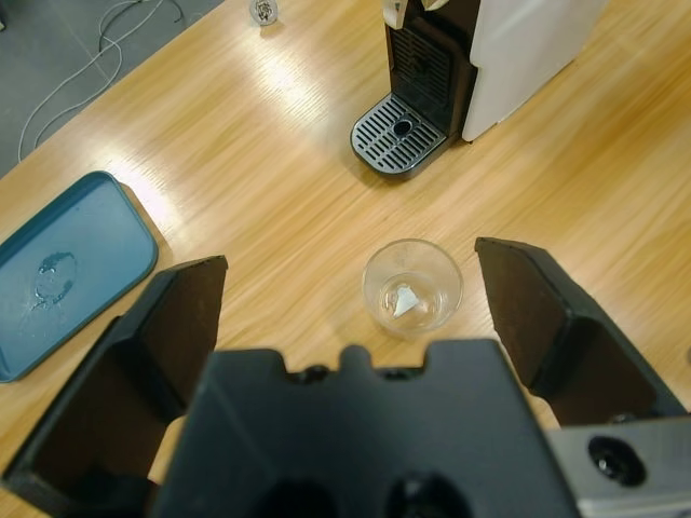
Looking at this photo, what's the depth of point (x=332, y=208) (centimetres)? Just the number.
34.7
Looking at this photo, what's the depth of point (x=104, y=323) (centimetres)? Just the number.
34.7
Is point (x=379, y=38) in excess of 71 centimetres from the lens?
No.
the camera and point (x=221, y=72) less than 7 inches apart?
No.
